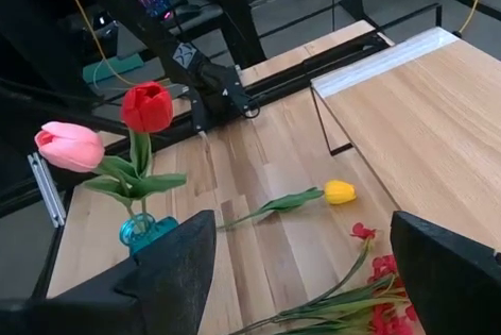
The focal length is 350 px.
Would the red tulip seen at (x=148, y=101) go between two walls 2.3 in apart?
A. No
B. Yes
B
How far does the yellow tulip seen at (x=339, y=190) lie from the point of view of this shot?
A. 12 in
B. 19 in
B
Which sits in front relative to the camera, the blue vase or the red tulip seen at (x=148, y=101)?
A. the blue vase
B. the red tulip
B
